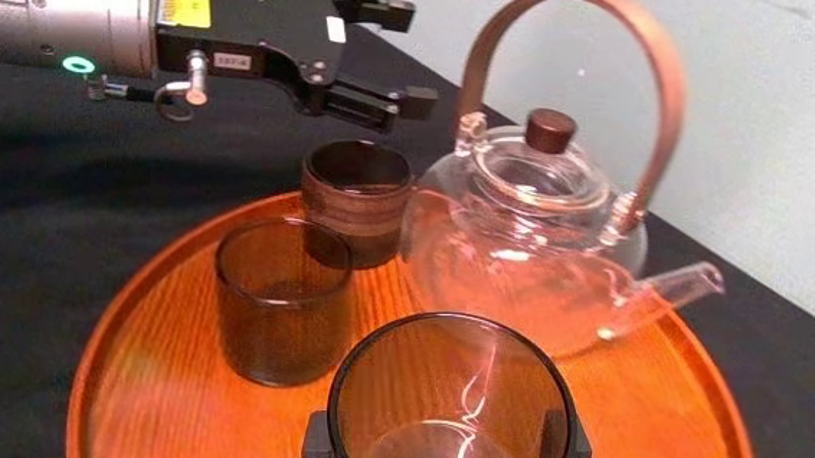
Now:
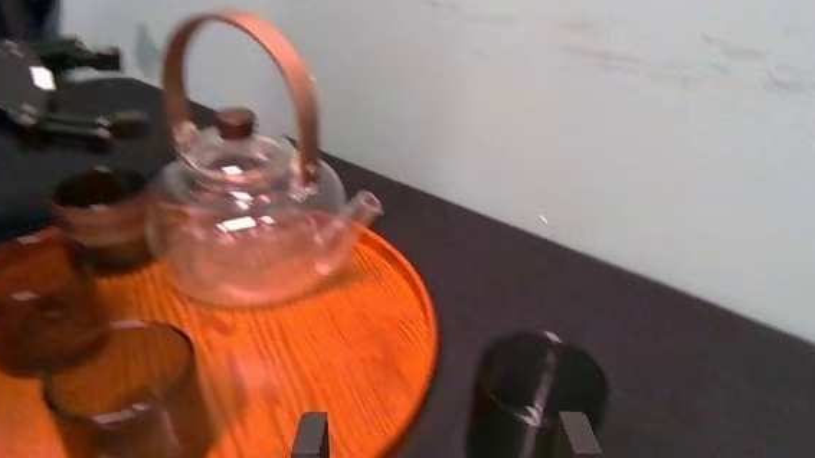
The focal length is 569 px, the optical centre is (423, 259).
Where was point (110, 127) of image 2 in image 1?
[398, 103]
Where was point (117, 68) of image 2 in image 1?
[403, 25]
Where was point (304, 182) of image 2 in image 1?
[626, 228]
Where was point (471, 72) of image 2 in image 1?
out of view
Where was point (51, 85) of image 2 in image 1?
[343, 40]
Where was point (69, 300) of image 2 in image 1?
[327, 311]
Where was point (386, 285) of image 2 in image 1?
[663, 365]
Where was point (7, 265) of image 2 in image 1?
[258, 241]
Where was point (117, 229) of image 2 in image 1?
[369, 220]
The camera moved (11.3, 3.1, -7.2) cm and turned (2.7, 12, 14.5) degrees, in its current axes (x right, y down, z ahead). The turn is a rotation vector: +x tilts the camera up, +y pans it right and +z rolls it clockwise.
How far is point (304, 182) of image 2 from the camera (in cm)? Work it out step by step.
Match in image 1: (626, 228)
Lens distortion: small
With the camera's turn undone = (626, 228) rotated by (-2.7, -12, -14.5) degrees = (490, 223)
Parallax in x = 490 − 304 = 186 px
Pixels from centre = 490 − 423 = 67 px
Depth = (focal length × move right − pixels from centre × move ahead) ÷ parallax = (569 × 11.3 − 67 × (-7.2)) ÷ 186 = (6429.7 − (-482.4)) ÷ 186 = 6912.1 ÷ 186 = 37.2 cm
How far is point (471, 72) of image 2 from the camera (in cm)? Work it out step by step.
Match in image 1: out of view, so can't triangulate
Estimated depth ≈ 50.9 cm
